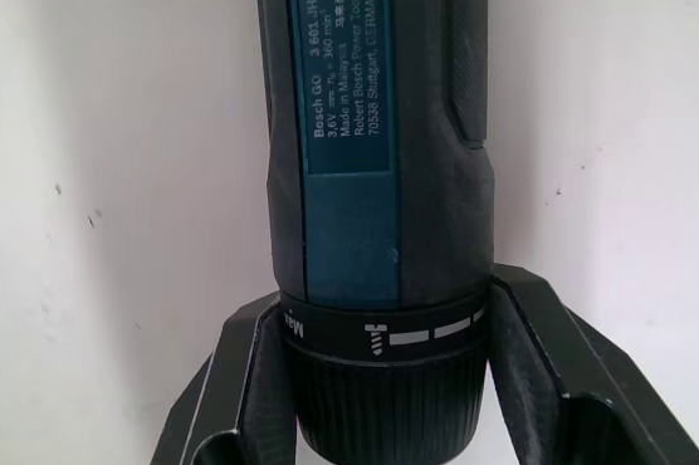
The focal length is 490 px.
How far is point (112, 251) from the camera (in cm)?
11.9
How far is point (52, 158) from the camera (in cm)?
11.4
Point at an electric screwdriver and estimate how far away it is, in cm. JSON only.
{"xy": [381, 177], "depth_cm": 6.9}
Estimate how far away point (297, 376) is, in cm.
8.6
